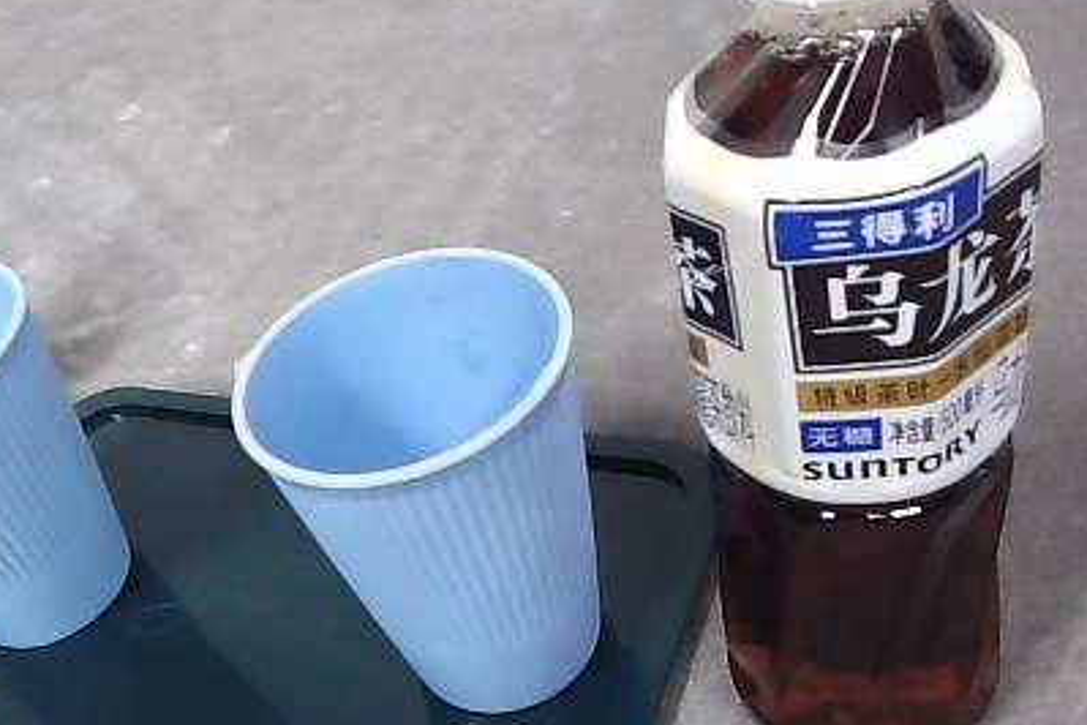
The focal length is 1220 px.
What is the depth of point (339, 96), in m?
0.608
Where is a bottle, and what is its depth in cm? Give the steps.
Pixel: (854, 145)
Edge pixels: (682, 301), (1028, 301)
Size in the image = 1028 - 682 = 346 px
True size ≈ 5.9 cm
Depth = focal length * true size / size in the image = 1220 * 5.9 / 346 = 20.8 cm
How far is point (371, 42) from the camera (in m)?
0.640
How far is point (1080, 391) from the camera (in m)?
0.368
